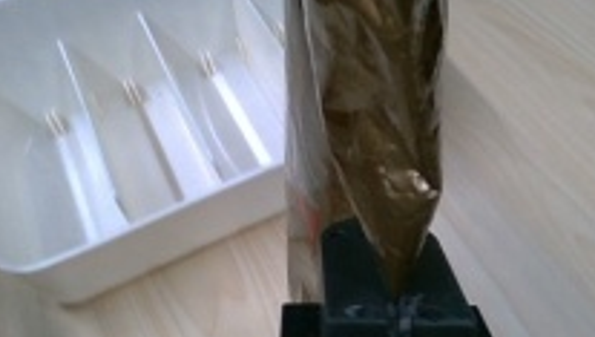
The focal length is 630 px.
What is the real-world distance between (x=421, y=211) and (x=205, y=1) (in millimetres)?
320

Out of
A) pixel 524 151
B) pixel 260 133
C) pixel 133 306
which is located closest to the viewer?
pixel 133 306

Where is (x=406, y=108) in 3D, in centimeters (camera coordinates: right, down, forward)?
(1.4, -0.8, 8.0)

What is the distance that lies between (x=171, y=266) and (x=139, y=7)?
0.15 meters

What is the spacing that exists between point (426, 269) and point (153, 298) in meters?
0.25

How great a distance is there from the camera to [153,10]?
0.37 meters

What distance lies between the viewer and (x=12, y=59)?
1.155 feet

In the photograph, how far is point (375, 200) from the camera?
0.279ft

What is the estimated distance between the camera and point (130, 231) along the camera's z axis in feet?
0.92

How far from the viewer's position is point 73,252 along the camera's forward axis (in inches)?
10.86

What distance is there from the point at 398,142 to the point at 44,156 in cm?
33.9

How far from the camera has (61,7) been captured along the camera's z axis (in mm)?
345

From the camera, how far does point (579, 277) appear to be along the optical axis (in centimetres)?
29.6

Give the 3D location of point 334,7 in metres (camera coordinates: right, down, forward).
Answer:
(0.005, -0.020, 0.079)

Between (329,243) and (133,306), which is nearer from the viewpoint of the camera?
(329,243)

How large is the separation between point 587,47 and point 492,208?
0.14 m

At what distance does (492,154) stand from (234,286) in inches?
6.31

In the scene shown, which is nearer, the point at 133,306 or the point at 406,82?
the point at 406,82

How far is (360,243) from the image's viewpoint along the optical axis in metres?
0.10

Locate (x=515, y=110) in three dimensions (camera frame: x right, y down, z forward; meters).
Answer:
(0.128, -0.033, 0.367)

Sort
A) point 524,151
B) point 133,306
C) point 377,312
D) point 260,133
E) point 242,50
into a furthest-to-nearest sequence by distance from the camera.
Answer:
1. point 242,50
2. point 260,133
3. point 524,151
4. point 133,306
5. point 377,312

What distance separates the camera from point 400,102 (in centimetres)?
8.0

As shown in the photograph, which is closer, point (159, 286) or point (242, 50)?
point (159, 286)
